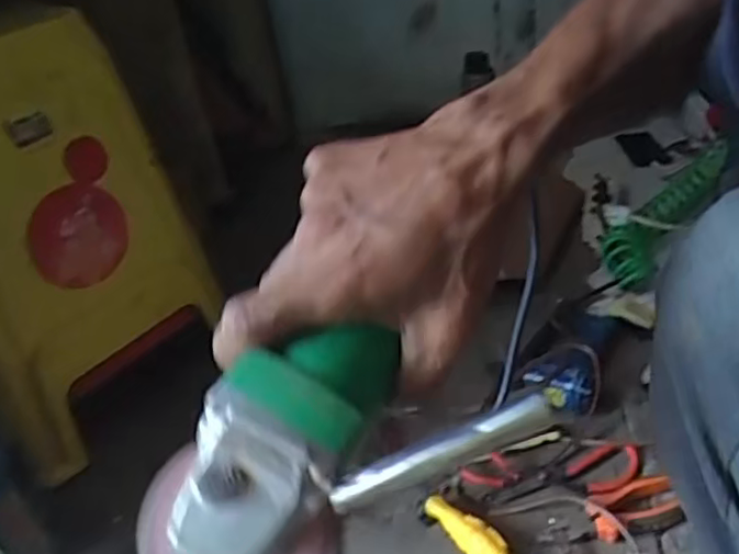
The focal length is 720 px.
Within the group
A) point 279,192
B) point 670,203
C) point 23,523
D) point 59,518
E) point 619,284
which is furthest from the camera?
point 279,192

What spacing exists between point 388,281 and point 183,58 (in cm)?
94.4

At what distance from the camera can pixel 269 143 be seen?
55.50 inches

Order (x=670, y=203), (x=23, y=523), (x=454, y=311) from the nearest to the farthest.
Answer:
(x=454, y=311) < (x=23, y=523) < (x=670, y=203)

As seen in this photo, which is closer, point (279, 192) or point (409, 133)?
point (409, 133)

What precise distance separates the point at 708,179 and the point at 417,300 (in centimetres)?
110.3

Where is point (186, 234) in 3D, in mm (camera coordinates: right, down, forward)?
(-230, -54, 909)

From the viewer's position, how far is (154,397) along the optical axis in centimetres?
89.1

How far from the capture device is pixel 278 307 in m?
0.305

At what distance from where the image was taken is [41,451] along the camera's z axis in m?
0.824

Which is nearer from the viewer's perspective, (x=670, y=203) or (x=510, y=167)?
(x=510, y=167)

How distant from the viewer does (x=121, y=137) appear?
2.655 ft

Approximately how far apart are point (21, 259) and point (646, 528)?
0.712 m

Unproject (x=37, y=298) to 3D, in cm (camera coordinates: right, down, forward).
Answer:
(-36.9, 2.4, 81.4)

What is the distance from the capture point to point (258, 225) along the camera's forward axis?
143.0 centimetres

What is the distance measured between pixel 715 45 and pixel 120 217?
26.24 inches

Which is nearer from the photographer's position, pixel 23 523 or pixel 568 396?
pixel 23 523

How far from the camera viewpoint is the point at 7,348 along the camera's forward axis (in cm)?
80.1

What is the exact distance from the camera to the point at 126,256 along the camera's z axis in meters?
0.859

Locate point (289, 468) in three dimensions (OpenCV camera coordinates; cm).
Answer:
(-3.3, 7.8, 29.4)

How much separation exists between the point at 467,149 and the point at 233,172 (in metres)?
1.078

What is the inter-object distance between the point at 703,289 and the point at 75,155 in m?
0.673

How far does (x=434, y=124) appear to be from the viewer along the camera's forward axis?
12.99 inches
